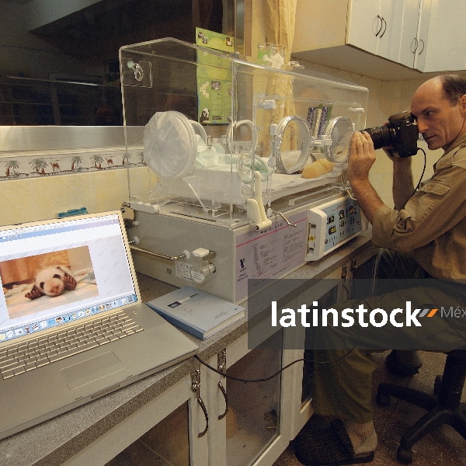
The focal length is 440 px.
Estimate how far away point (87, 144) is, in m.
1.22
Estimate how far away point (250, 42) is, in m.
1.63
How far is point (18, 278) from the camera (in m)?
0.83
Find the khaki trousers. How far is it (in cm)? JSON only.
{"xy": [433, 335], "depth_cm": 122.9}
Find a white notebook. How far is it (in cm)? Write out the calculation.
Location: (196, 311)
Edge pixels: (147, 303), (241, 318)
Apparent size = √((241 − 147)² + (318 − 303)²) = 95 px
Physical size ≈ 20.3 cm
Depth = focal length × physical size ÷ apparent size = 440 × 20.3 ÷ 95 = 94.0 cm
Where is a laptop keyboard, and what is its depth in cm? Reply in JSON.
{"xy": [64, 343], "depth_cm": 81.8}
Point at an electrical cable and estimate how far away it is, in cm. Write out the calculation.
Location: (274, 374)
Edge pixels: (201, 363), (353, 349)
Apparent size = √((353 − 201)² + (363 − 349)²) = 153 px
Physical size ≈ 33.1 cm
Depth = focal length × physical size ÷ apparent size = 440 × 33.1 ÷ 153 = 95.2 cm
